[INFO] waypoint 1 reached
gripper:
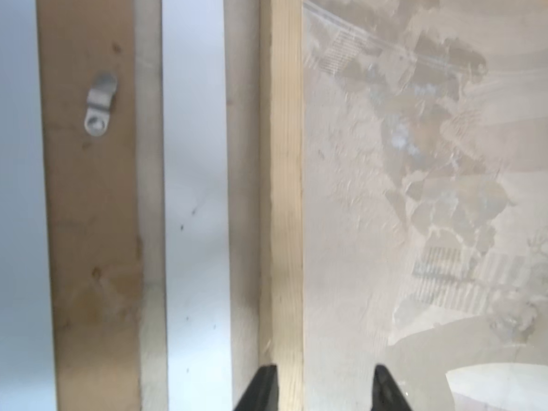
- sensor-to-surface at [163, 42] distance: 5.5 in
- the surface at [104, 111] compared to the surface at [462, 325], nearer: The surface at [104, 111]
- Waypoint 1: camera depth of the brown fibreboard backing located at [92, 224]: 5.1 in
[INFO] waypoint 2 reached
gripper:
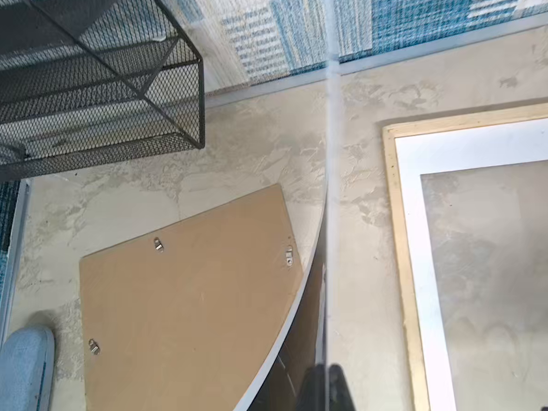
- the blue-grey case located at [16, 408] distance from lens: 16.2 in
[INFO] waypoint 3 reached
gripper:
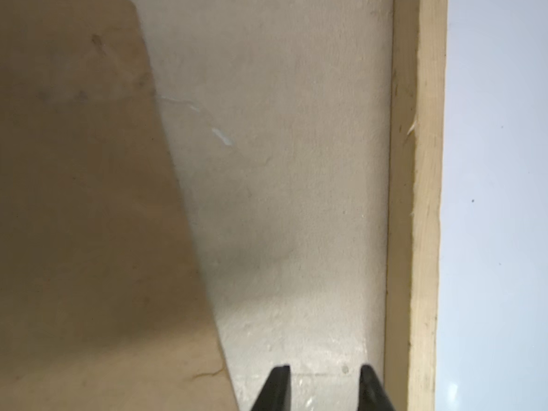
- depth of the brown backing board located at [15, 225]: 4.8 in
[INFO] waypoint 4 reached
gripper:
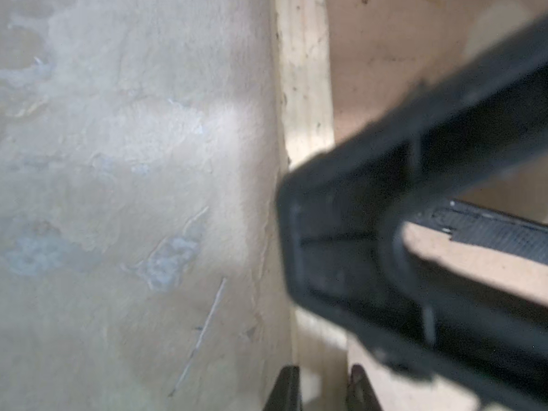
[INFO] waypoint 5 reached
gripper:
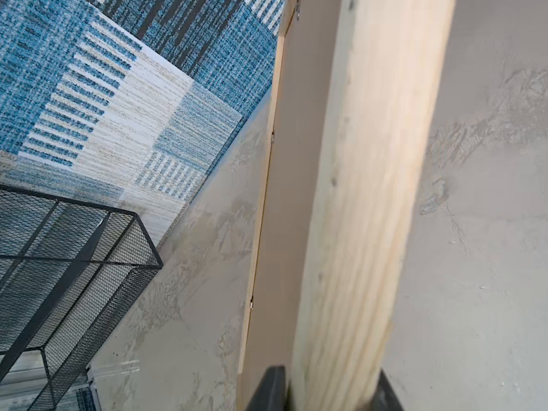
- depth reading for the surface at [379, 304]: 2.5 in
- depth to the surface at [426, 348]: 12.7 in
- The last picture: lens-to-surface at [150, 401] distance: 22.7 in
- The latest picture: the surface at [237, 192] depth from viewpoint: 22.3 in
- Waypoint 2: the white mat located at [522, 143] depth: 13.5 in
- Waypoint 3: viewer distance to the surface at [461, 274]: 5.9 in
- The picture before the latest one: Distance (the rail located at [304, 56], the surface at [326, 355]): 3.2 in
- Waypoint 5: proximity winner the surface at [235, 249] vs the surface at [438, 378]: The surface at [438, 378]
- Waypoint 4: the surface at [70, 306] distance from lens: 4.3 in
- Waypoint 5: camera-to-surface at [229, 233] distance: 21.8 in
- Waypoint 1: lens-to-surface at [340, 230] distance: 6.1 in
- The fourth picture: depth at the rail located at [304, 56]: 3.5 in
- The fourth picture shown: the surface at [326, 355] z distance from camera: 3.7 in
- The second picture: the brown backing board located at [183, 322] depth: 16.3 in
